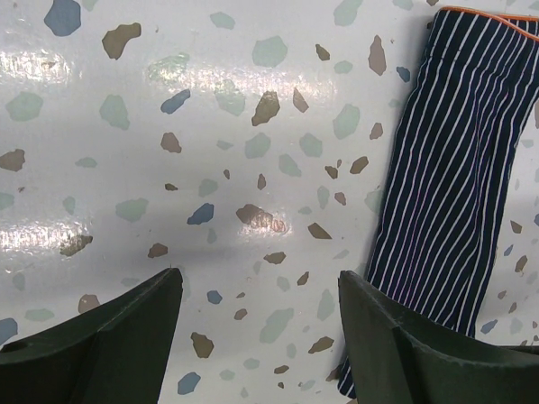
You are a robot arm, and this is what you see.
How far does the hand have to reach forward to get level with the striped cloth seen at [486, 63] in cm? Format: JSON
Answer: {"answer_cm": 12.9}
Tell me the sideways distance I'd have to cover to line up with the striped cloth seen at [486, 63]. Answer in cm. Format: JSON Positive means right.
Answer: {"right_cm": 13.4}
